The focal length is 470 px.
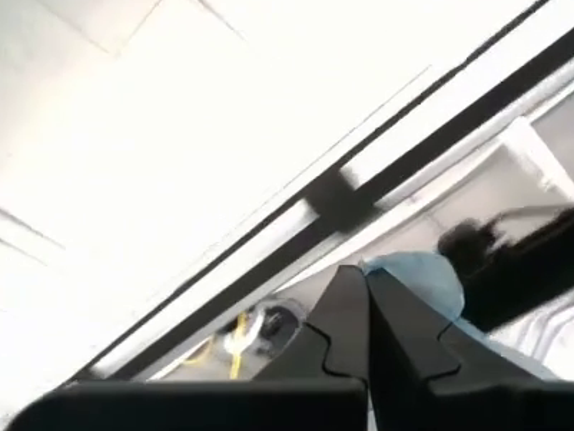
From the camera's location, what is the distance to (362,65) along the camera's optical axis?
173.6 centimetres

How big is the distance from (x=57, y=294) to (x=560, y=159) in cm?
269.4

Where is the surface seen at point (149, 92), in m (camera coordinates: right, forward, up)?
(-0.565, 1.950, 0.510)

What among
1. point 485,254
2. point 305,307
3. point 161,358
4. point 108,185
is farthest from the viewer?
point 305,307

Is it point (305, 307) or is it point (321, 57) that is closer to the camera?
point (321, 57)

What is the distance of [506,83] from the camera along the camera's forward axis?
95.0 cm

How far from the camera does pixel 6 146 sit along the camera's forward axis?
2183mm

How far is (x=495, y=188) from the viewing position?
213.4 centimetres

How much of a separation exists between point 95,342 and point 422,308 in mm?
3163

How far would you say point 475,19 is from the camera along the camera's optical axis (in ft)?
5.09

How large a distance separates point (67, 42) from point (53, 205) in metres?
0.84

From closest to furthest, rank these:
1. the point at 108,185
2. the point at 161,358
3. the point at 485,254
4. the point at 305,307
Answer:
the point at 485,254 → the point at 161,358 → the point at 108,185 → the point at 305,307

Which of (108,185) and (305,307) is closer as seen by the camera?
(108,185)

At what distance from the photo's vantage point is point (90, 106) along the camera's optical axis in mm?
2018

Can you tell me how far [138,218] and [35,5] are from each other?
39.36 inches

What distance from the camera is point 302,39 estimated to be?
1.72 meters

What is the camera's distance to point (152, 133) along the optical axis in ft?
6.75

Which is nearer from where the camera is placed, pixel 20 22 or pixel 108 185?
pixel 20 22

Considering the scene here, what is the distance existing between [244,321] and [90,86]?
129.9cm

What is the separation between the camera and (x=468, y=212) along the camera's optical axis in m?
2.25

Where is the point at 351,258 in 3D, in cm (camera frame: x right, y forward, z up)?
(35.1, 249.2, -23.1)

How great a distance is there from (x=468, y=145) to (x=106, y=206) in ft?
5.96

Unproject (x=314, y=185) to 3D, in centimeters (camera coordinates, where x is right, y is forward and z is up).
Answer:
(7.2, 119.6, 7.8)
